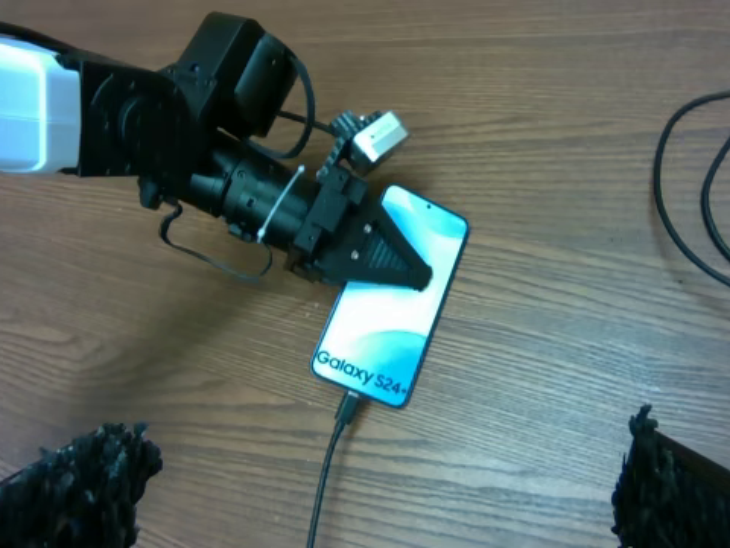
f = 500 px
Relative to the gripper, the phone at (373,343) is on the left.
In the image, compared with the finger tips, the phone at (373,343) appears higher.
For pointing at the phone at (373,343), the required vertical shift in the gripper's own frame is down.
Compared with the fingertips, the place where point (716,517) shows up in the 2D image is lower.
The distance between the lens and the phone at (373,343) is 36 cm.
